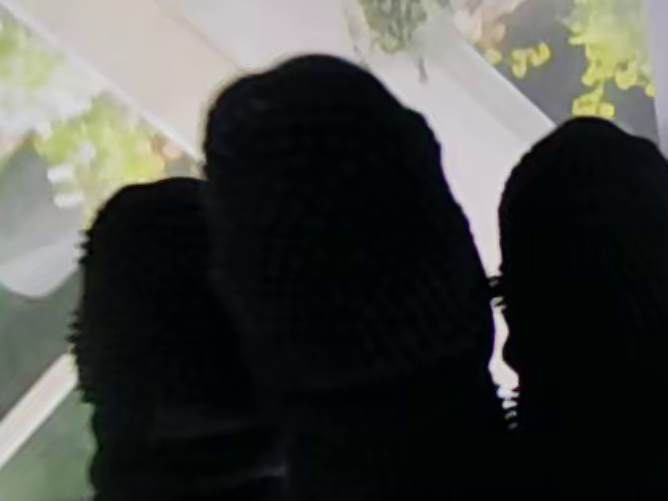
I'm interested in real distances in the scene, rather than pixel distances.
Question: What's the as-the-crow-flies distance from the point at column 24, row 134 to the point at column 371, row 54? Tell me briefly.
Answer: Straight line: 160 mm.

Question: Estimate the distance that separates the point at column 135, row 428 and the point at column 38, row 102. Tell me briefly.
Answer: It's about 372 mm.

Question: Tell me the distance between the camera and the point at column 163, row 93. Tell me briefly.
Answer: About 450 mm.

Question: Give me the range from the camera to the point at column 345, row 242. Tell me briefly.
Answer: Looks like 79 mm.

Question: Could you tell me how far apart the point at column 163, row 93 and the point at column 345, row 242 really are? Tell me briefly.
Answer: Around 386 mm.

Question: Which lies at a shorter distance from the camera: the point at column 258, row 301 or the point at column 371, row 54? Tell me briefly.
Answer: The point at column 258, row 301 is closer.

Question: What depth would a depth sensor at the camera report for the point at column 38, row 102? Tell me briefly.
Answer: Maybe 447 mm.

